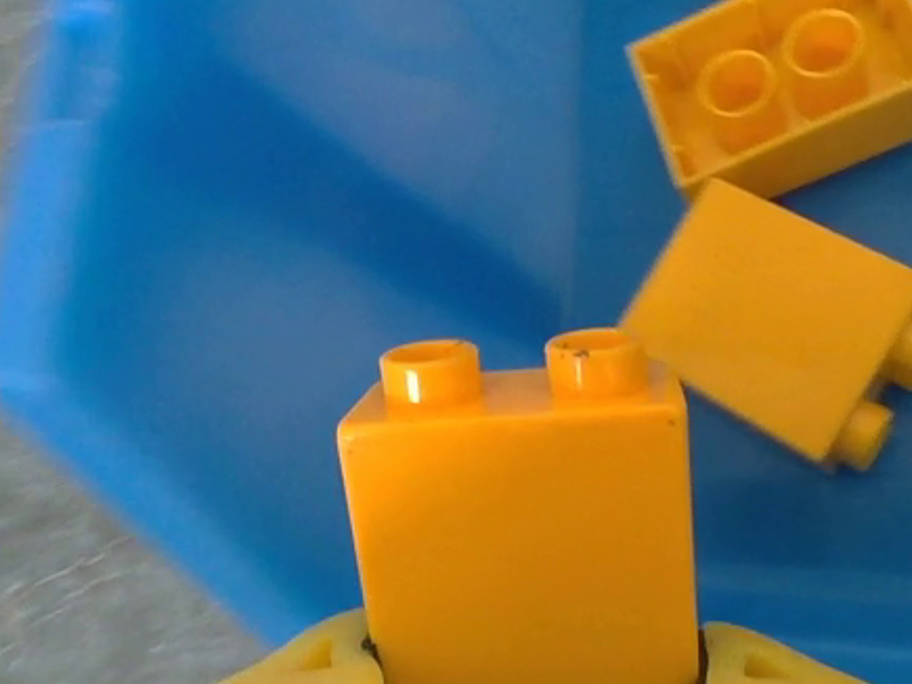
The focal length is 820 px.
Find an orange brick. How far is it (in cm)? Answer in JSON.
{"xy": [525, 559], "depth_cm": 7.6}
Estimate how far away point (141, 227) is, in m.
0.081
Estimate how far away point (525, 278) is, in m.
0.157
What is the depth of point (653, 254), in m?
0.171
